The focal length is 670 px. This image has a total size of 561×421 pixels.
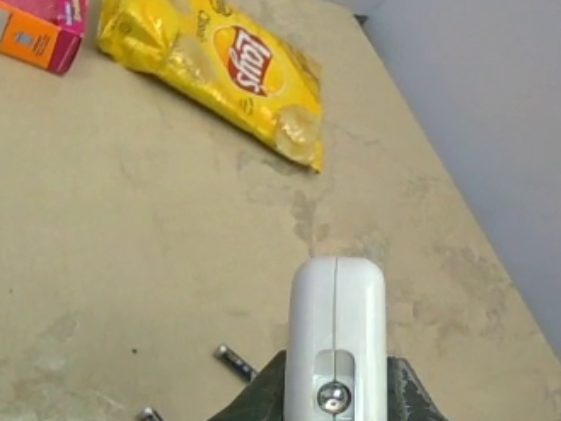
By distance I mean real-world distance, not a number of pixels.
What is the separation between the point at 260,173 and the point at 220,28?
155 millimetres

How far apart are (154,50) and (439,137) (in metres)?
0.441

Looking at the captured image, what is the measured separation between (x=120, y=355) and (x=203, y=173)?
0.188m

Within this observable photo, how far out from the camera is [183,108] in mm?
600

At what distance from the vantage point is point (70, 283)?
0.439 meters

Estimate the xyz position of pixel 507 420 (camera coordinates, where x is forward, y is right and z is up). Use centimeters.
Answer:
(61.2, 22.0, -20.4)

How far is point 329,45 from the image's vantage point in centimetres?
82.5

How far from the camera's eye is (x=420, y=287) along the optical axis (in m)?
0.654

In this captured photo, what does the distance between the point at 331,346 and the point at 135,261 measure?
0.385 meters

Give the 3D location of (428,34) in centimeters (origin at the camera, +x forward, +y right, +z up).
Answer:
(89.2, 20.0, 23.6)

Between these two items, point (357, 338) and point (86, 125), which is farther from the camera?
point (86, 125)

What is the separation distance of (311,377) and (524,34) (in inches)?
30.82

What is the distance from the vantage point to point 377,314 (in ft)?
0.363

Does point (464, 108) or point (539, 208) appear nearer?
point (539, 208)

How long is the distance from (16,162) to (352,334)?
41.0cm

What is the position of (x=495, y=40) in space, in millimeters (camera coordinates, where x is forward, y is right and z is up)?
(818, 269, 214)

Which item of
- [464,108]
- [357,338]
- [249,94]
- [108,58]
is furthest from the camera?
[464,108]

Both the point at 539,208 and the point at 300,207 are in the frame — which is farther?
the point at 539,208

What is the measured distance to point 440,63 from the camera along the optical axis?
34.60 inches

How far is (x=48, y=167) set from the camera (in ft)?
1.582

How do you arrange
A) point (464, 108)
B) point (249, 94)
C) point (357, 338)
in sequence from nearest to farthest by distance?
1. point (357, 338)
2. point (249, 94)
3. point (464, 108)

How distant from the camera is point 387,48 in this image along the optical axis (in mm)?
941

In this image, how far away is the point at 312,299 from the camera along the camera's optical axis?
112 millimetres
